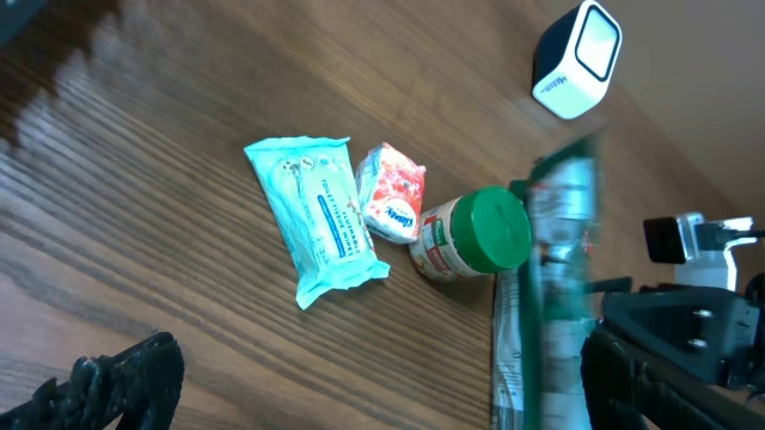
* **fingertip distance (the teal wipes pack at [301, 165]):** 8 in
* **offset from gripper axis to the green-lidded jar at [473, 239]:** right: 3 in; down: 3 in
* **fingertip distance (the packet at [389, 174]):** 9 in
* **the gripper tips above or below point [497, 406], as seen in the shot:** above
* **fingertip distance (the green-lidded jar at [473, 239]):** 8 in
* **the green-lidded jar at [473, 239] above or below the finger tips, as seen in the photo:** above
